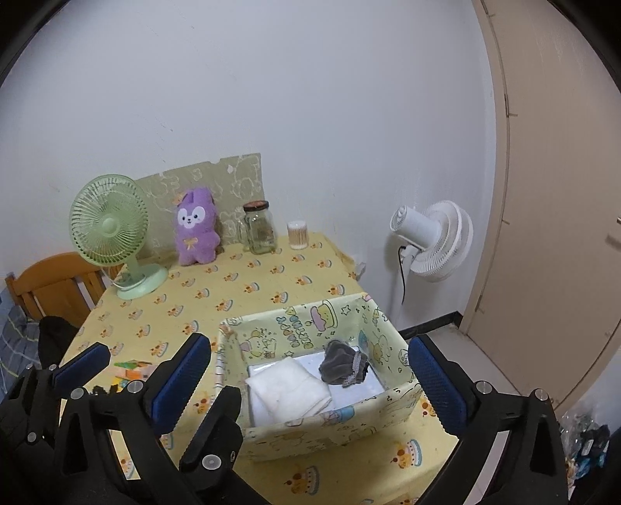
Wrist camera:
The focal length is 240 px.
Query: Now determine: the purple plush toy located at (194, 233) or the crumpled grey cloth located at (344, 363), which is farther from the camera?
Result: The purple plush toy
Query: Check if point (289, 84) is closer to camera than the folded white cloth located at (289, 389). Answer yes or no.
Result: No
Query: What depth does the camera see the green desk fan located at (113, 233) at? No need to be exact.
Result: Approx. 40 centimetres
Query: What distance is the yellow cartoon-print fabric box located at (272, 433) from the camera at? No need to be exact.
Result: Approx. 16 centimetres
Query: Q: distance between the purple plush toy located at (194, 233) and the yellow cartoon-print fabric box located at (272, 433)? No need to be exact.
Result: Approx. 59 centimetres
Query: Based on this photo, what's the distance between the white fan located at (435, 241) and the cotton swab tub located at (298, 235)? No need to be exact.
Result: Approx. 44 centimetres
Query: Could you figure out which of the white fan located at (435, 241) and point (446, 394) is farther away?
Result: The white fan located at (435, 241)
